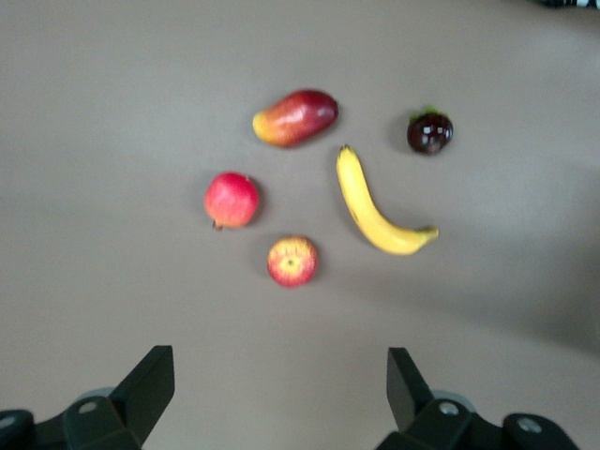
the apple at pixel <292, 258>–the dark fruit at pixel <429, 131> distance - 253 mm
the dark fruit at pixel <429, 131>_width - 59 mm
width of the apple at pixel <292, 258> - 70 mm
